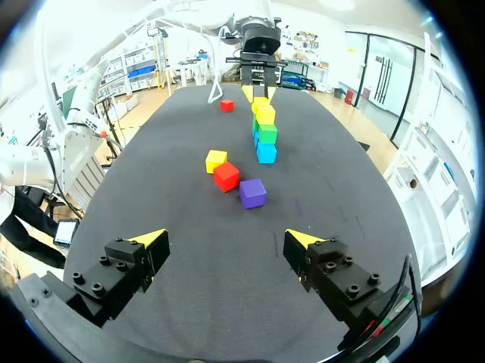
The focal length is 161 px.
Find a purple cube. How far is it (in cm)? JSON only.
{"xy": [253, 193], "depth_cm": 21.6}
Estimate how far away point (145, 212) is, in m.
0.222
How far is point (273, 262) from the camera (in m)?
0.174
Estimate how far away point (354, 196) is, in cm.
24.4
